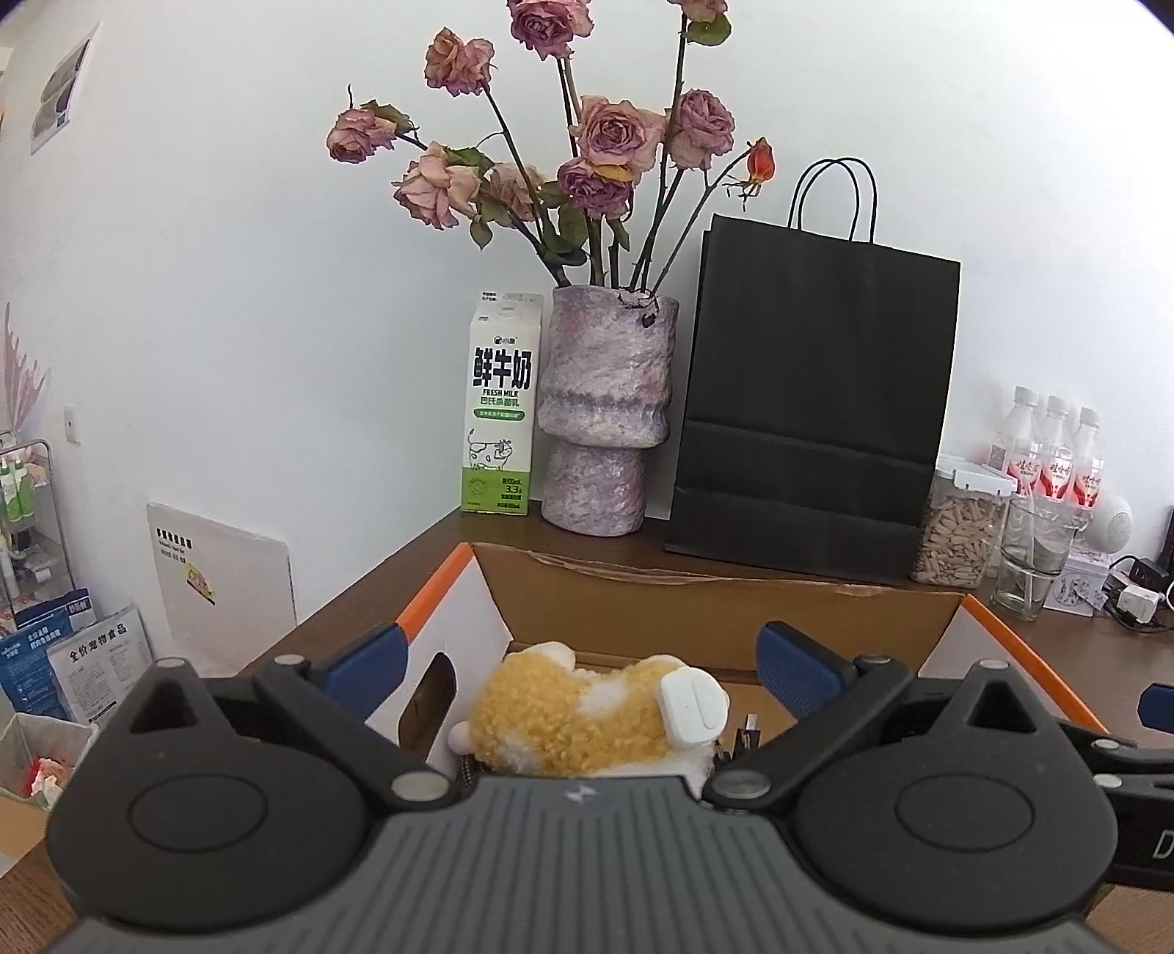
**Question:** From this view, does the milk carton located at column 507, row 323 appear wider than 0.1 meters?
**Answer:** no

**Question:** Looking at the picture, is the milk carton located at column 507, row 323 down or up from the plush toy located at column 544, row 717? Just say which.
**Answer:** up

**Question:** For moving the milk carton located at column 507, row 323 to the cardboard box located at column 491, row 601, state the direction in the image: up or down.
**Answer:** down

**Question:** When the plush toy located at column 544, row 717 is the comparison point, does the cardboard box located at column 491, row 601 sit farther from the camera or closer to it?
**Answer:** farther

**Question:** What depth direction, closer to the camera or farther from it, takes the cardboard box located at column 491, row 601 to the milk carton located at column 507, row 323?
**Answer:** farther

